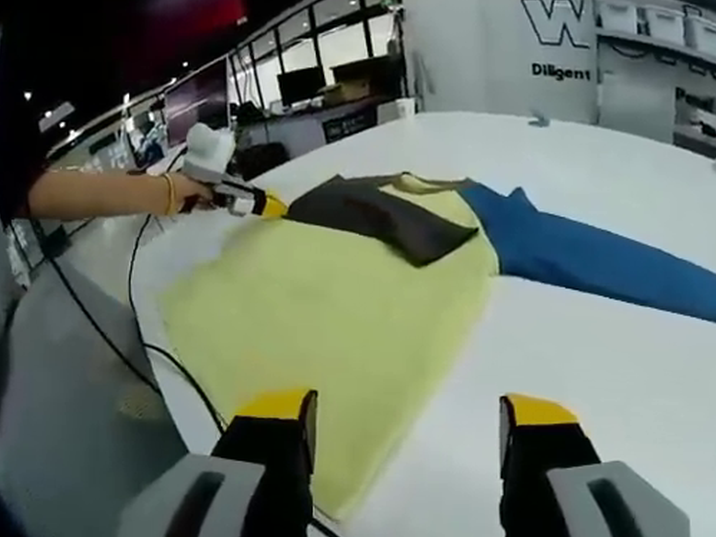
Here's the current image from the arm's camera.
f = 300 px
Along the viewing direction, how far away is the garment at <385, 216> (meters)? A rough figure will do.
about 0.38 m
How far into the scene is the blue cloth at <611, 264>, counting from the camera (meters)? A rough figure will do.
about 0.23 m
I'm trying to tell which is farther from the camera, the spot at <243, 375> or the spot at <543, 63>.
the spot at <543, 63>
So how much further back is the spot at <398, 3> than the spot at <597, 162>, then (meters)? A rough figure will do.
about 2.14 m
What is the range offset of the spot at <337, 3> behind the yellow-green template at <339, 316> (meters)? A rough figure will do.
about 2.74 m
